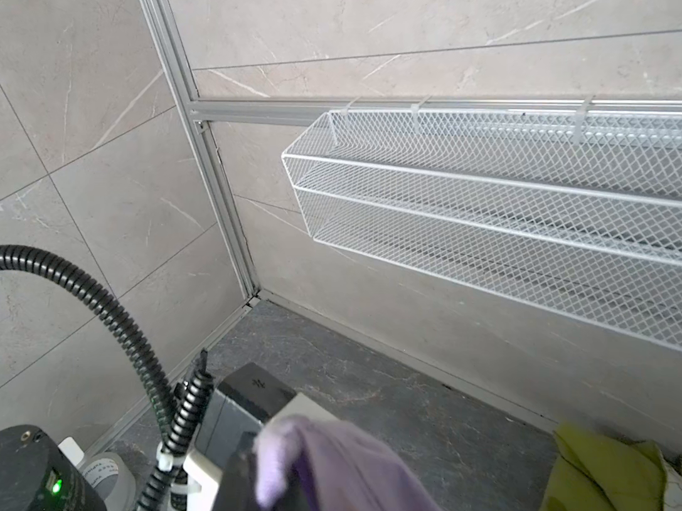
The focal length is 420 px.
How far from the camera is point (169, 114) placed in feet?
2.44

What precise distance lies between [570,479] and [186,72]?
787 millimetres

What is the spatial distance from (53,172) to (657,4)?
0.74 m

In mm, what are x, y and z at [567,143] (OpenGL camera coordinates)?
(206, 100, -441)

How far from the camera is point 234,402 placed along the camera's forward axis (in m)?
0.15

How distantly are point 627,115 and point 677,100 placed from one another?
4.0cm

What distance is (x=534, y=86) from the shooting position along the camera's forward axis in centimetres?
44.3

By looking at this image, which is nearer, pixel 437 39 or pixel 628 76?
pixel 628 76

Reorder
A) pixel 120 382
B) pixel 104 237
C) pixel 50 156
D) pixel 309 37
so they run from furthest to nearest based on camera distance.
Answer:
pixel 120 382, pixel 104 237, pixel 50 156, pixel 309 37

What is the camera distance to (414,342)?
772 millimetres

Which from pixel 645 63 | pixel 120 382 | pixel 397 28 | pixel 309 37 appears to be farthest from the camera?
pixel 120 382

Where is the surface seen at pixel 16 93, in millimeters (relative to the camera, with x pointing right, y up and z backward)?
(-482, 226, -537)

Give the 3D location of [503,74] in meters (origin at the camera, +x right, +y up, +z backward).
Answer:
(0.157, 0.172, -0.453)

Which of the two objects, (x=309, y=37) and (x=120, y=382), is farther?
(x=120, y=382)

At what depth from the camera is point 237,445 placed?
0.480 feet

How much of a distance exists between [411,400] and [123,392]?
55.0 cm

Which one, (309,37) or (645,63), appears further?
(309,37)

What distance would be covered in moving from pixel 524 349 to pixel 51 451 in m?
0.59

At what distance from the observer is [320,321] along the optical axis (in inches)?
34.17

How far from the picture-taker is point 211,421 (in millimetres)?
149

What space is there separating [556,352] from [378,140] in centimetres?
34.4

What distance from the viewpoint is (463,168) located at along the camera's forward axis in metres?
0.49

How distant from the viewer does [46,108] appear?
1.884 feet
